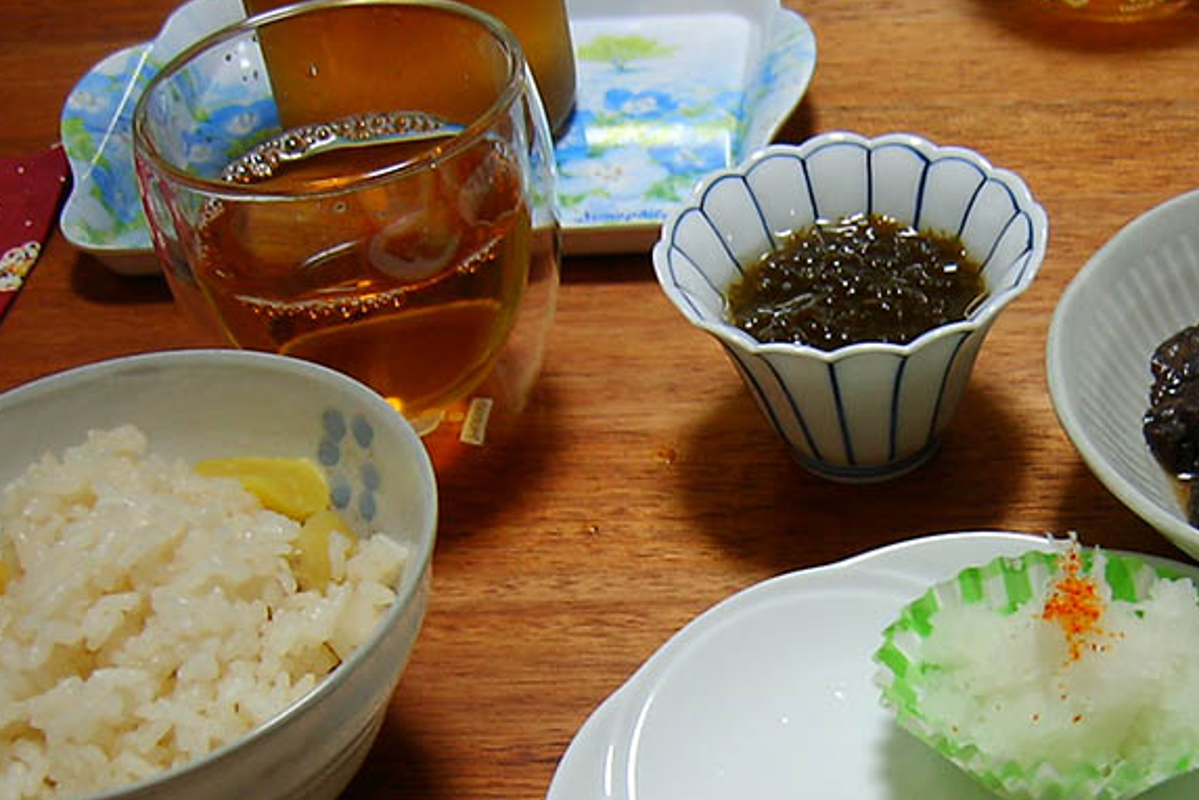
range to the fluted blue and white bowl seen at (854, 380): 15.5 inches
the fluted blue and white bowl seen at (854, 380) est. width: 2.9 inches
